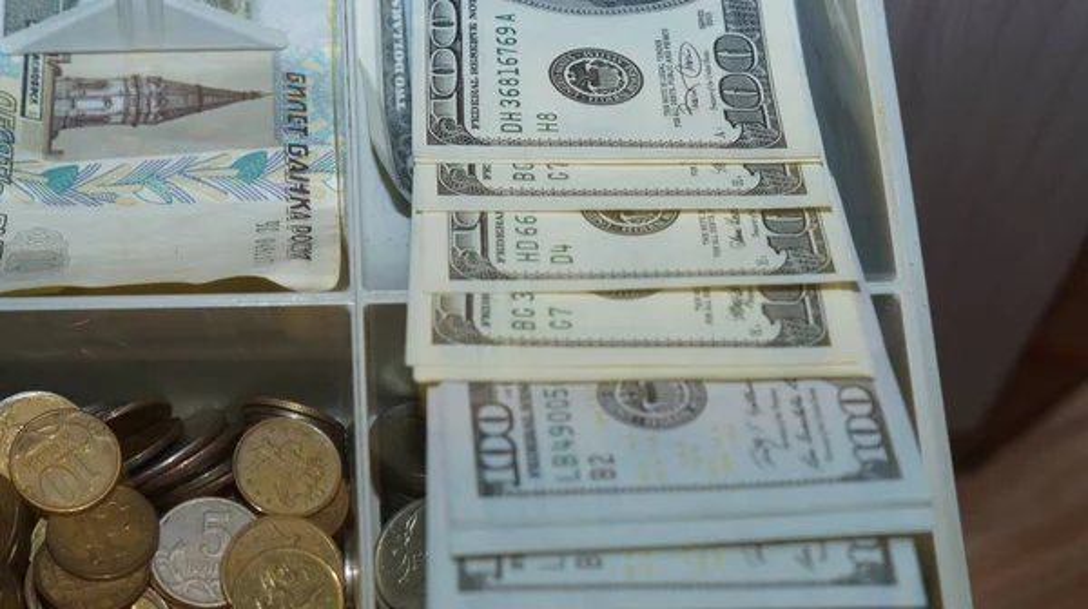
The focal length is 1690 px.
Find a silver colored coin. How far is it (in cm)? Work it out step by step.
Location: (321, 425)
Endpoints: (242, 408), (347, 434)
Apparent span = sqrt((347 - 242)^2 + (434 - 408)^2) = 108 px
Actual span: about 1.8 cm
Distance = focal length * actual span / apparent span = 1690 * 1.8 / 108 = 28.2 cm
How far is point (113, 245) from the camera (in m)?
0.280
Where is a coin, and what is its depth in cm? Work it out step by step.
Location: (66, 461)
Endpoints: (11, 468), (120, 454)
Apparent span = sqrt((120 - 11)^2 + (468 - 454)^2) = 110 px
Actual span: about 1.7 cm
Distance = focal length * actual span / apparent span = 1690 * 1.7 / 110 = 26.1 cm
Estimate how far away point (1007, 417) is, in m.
0.362
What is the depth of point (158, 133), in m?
0.298
